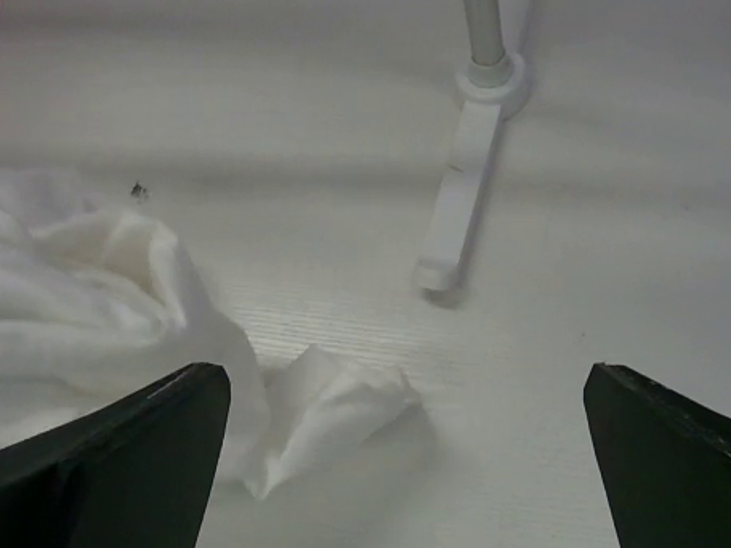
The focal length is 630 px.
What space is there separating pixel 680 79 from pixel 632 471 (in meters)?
0.459

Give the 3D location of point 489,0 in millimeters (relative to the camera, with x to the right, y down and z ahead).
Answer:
(84, -183, 422)

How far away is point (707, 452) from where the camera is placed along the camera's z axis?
0.281 feet

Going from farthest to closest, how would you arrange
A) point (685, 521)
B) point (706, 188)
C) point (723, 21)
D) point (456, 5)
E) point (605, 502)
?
point (456, 5), point (723, 21), point (706, 188), point (605, 502), point (685, 521)

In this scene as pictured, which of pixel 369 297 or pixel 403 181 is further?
pixel 403 181

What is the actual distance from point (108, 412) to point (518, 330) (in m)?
0.355

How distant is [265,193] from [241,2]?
0.218 meters

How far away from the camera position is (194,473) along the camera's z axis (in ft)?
0.431

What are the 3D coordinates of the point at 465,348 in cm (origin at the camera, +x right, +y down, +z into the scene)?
(7.0, 5.2, 43.4)

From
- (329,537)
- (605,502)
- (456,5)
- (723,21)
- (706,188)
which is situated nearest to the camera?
(605,502)

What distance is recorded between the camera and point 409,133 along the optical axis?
1.688 feet

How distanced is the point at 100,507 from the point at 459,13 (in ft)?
1.786

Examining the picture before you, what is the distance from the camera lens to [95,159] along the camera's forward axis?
571 mm

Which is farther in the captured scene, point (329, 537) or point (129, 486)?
point (329, 537)

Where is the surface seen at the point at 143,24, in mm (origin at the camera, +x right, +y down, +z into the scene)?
(-214, -242, 628)

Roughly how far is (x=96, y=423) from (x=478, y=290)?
0.367 m

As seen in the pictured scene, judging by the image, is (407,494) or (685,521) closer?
(685,521)

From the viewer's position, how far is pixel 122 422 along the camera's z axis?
0.343ft

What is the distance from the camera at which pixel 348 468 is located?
0.418 metres

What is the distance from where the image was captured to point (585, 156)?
0.474 m

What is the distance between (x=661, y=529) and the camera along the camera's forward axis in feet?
0.336

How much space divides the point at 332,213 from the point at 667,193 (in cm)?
25.1

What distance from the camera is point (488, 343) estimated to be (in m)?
0.432
